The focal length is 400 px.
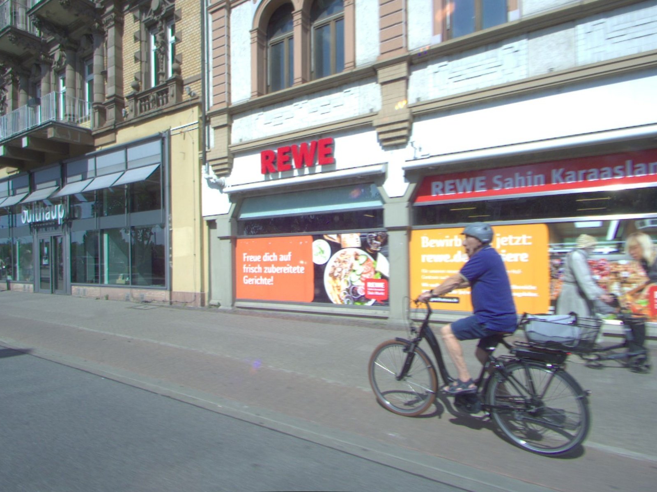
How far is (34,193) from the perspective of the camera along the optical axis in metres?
15.0

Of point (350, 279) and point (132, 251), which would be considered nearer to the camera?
point (350, 279)

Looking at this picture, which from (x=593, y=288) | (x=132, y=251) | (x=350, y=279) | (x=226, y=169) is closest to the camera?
(x=593, y=288)

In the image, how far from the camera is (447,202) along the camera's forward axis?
7860 mm

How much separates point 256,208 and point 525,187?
6042mm

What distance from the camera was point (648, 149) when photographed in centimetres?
635

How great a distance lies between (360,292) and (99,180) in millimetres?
9483

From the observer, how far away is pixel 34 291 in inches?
599

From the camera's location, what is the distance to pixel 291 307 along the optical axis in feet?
31.4

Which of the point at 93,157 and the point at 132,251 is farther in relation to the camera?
the point at 93,157

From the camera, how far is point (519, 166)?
7294 mm

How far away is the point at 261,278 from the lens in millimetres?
10118

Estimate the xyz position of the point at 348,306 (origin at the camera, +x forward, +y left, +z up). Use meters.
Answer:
(8.84, -0.41, -1.28)

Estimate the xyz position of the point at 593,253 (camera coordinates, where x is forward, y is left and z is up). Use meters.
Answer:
(5.57, -3.50, -0.10)

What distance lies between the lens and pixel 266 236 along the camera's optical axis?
1003 cm

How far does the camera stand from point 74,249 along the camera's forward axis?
46.2 ft

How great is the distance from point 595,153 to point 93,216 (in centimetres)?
1392

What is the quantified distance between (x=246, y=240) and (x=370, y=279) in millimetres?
3587

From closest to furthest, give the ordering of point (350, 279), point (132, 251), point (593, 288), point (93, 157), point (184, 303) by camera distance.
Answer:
point (593, 288) < point (350, 279) < point (184, 303) < point (132, 251) < point (93, 157)

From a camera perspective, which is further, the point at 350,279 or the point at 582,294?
the point at 350,279

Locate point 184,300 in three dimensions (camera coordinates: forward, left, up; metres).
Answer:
(11.12, 4.07, -1.48)

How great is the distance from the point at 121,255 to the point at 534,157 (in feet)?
41.3

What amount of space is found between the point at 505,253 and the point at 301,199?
6745mm
